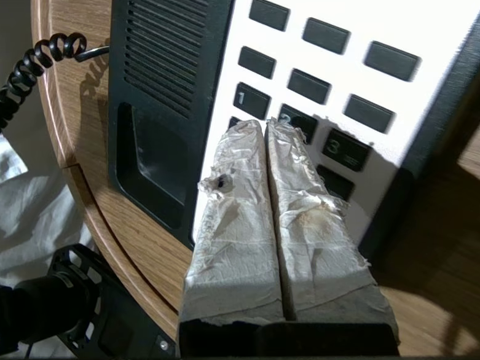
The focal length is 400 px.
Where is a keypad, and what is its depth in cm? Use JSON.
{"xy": [345, 150], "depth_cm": 12.7}
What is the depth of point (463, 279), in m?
0.15
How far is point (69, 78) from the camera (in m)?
0.29
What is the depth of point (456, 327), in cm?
15.9
